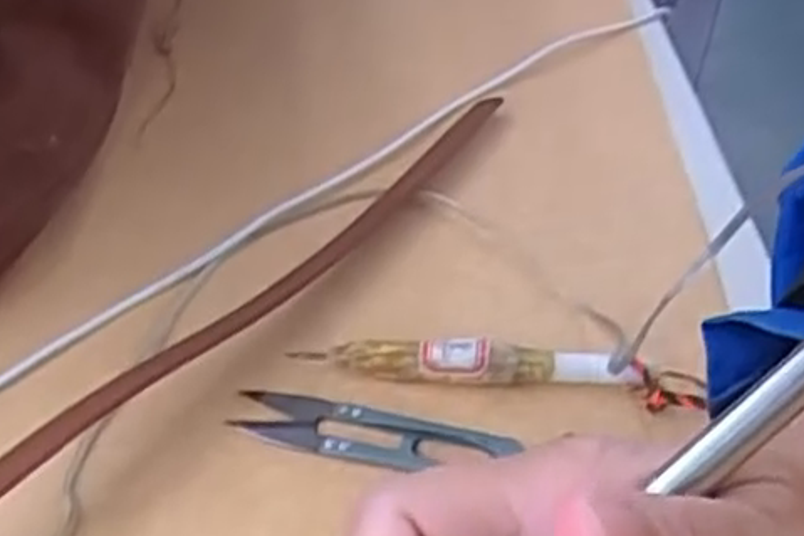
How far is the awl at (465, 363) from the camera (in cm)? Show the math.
Endpoints: (288, 354), (610, 354)
Actual size ~ 11.7 cm
Apparent size = 610 - 288 = 322 px
Focal length ~ 1100 px
Depth = focal length * actual size / apparent size = 1100 * 11.7 / 322 = 40.0 cm
